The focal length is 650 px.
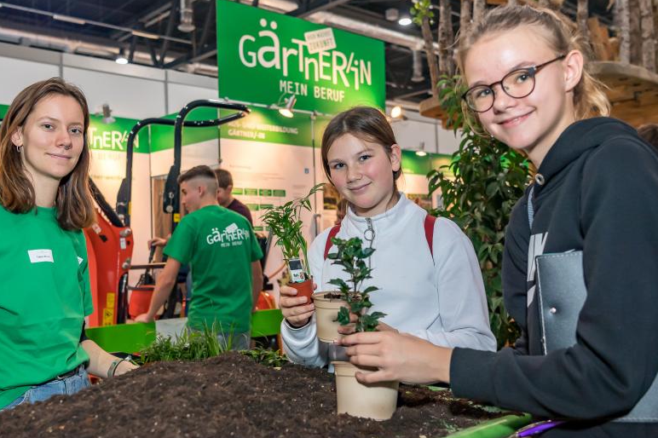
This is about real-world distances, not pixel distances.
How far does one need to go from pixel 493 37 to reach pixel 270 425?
0.82 m

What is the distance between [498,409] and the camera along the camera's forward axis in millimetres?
1495

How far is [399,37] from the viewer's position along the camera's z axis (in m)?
12.6

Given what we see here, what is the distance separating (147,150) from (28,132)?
6431 millimetres

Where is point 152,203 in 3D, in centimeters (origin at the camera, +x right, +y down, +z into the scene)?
(-213, -19, 777)

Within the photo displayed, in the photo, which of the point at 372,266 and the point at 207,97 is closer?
the point at 372,266

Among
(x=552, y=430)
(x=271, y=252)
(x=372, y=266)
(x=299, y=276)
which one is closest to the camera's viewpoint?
(x=552, y=430)

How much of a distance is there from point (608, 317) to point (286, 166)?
20.6ft

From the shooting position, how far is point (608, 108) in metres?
1.26

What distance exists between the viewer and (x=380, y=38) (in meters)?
12.5

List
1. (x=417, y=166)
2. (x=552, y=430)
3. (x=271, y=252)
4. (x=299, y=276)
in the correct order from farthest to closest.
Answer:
(x=417, y=166)
(x=271, y=252)
(x=299, y=276)
(x=552, y=430)

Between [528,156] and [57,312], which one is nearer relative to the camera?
[528,156]

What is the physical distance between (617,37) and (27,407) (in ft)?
20.3

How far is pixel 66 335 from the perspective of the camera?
164 centimetres

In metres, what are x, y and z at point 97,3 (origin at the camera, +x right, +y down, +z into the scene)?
(-4.43, -4.12, 12.35)

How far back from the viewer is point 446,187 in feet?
11.4

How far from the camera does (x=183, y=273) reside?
512cm

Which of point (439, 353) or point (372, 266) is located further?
point (372, 266)

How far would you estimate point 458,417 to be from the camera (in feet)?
4.63

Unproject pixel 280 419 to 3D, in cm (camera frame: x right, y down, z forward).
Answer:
(-9, 39, 125)

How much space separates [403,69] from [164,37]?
7.58 meters

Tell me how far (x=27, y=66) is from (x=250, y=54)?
11.9ft

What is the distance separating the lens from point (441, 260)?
1813mm
